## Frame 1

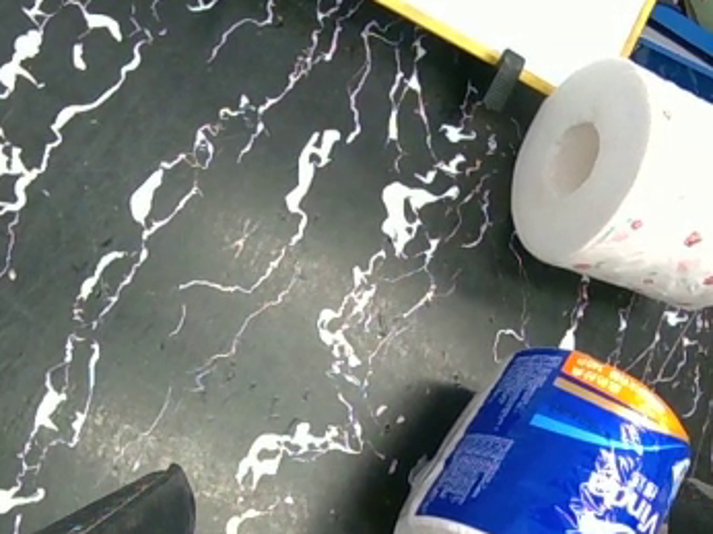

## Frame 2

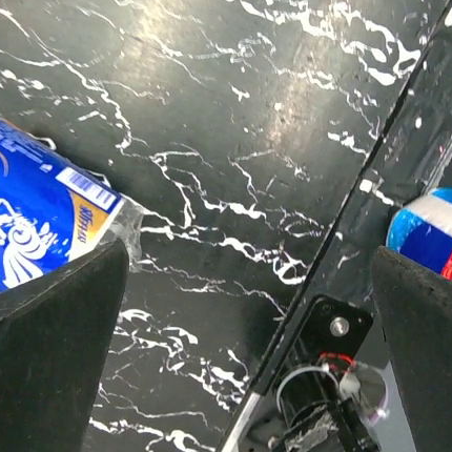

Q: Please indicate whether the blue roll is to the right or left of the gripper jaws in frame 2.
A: Left.
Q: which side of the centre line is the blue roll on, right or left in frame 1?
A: Right.
